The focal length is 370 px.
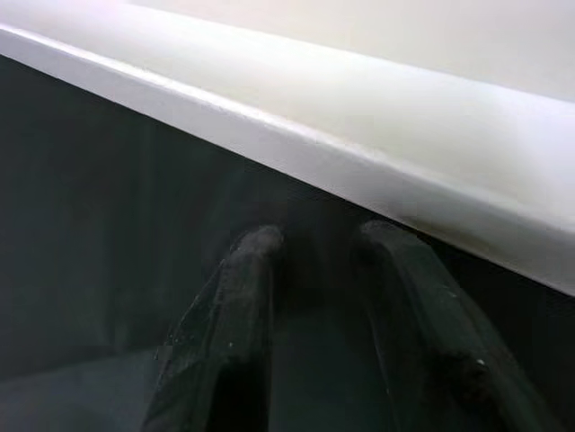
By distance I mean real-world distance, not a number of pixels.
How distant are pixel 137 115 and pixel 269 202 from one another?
75 millimetres

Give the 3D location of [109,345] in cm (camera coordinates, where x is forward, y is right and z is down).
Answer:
(13.6, -6.8, 4.9)

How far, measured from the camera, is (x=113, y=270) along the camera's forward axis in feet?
0.46

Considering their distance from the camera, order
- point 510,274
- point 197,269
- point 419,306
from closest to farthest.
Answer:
1. point 419,306
2. point 510,274
3. point 197,269

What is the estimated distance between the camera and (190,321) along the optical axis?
6.5 cm

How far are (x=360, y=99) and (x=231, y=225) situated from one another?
2.55 inches

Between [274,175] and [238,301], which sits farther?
[274,175]

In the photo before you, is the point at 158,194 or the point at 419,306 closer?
the point at 419,306

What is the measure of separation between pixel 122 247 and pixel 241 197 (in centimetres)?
5.4

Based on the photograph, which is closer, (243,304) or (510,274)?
(243,304)

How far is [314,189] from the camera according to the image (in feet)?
0.39

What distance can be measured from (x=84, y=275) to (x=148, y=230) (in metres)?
0.04

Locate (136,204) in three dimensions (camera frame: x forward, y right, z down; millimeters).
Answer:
(145, -61, -3)

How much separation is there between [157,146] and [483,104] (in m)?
0.12

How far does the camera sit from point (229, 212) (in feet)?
0.41

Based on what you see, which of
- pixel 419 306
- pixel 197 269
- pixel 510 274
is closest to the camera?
pixel 419 306

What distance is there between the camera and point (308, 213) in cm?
11.3

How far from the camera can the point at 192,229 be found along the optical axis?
0.432 feet

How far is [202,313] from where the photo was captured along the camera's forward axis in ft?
0.21

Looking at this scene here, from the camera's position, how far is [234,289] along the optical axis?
2.63 inches

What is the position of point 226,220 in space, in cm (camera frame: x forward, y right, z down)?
(12.6, -2.2, 0.2)

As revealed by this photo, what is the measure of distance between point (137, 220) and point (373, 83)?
104 millimetres

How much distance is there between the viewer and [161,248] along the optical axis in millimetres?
135
